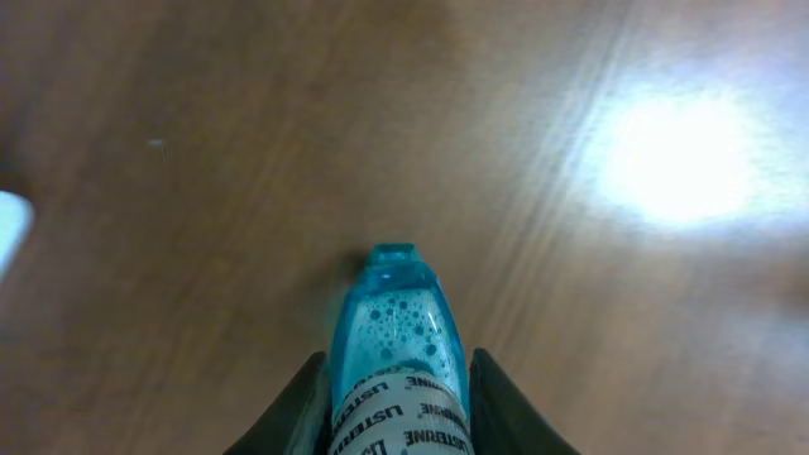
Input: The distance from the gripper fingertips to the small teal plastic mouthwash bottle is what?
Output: ~1.9 centimetres
